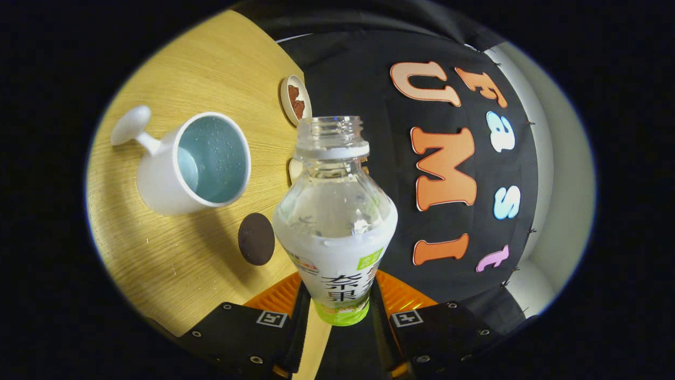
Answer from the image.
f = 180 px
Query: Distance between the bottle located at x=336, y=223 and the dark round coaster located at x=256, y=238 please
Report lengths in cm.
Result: It comes to 27.5 cm.
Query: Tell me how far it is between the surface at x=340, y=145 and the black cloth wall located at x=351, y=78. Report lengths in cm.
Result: 79.2 cm or so.
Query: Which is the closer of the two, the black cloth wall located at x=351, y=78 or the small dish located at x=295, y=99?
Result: Closer: the small dish
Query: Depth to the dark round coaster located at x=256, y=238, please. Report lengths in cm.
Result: Maybe 28.4 cm.
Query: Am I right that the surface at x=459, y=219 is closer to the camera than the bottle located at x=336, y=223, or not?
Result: No
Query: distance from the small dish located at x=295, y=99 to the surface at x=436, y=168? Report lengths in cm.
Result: Roughly 59.4 cm.
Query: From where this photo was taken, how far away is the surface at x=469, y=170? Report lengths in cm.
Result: Maybe 58.0 cm.
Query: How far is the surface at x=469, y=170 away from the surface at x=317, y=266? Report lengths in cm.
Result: Straight line: 76.7 cm.
